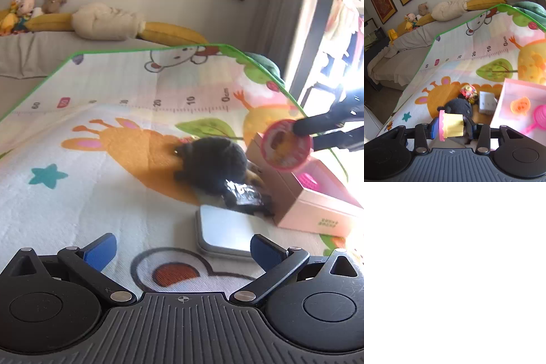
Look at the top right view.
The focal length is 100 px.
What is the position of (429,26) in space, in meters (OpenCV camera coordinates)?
(-0.312, -0.800, 1.099)

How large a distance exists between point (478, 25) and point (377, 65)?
1.88 m

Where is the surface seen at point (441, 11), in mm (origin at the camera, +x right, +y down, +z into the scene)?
(-136, -833, 848)

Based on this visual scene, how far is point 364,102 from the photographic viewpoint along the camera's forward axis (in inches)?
67.01

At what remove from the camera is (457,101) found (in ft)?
0.88

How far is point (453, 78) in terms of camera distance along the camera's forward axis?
0.45 metres

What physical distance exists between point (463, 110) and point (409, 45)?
1.65 metres

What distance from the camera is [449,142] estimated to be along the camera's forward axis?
0.871ft

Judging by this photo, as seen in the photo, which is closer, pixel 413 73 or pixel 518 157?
pixel 518 157

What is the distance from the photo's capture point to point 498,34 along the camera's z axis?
0.41 m

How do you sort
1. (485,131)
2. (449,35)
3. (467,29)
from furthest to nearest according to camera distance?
(449,35) → (467,29) → (485,131)

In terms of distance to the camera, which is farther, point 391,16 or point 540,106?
point 391,16

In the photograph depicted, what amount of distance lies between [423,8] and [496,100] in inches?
58.85

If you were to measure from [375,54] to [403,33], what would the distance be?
776mm

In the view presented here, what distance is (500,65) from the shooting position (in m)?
0.41

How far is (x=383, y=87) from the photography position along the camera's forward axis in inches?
75.08

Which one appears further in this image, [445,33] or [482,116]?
[445,33]

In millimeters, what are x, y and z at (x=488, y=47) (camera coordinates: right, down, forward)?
(166, -216, 475)

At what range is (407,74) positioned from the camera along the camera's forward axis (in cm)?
92.6

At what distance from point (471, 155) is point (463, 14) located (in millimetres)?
1115

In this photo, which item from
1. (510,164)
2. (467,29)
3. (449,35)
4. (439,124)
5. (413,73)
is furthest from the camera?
(413,73)

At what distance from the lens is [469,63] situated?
51.9 centimetres

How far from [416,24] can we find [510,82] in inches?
58.56
